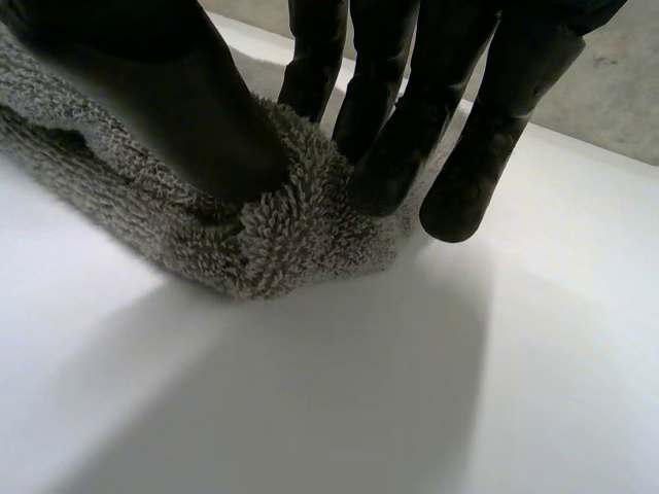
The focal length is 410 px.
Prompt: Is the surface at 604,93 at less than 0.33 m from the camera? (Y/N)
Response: N

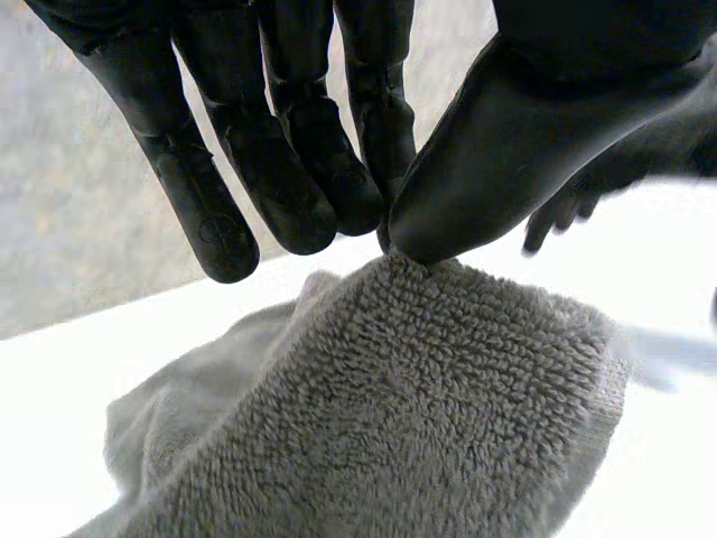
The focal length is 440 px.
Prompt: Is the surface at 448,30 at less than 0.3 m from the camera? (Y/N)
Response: N

